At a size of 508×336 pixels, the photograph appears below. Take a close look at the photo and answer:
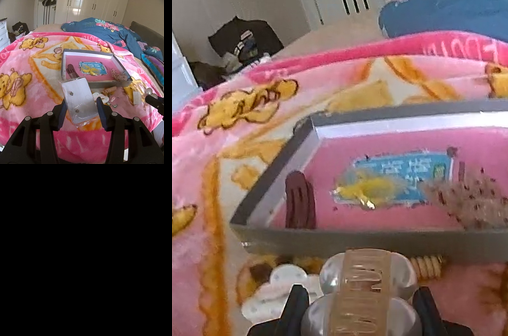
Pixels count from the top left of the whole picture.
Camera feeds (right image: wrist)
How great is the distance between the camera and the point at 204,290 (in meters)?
0.308

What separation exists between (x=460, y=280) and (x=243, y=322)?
184mm

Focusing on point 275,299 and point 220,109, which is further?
point 220,109

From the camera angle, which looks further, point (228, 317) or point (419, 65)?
point (419, 65)

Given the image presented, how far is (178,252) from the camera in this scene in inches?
14.72

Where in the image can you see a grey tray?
(398, 244)

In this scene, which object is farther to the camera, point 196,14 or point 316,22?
point 316,22

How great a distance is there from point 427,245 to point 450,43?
0.451m

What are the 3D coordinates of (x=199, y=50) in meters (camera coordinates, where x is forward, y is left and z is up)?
(2.166, 0.973, 0.838)

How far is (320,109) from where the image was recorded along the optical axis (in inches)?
23.76

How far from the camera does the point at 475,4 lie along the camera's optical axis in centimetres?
56.7

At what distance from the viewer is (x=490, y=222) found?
0.751 ft

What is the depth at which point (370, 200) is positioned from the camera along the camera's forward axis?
339mm

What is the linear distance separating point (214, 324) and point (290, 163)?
0.748 feet

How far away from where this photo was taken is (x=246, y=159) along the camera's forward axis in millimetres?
526

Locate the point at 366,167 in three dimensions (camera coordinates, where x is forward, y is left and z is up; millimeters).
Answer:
(410, -31, 1)

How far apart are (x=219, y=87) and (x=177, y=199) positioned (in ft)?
1.268

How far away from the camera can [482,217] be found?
0.231 meters
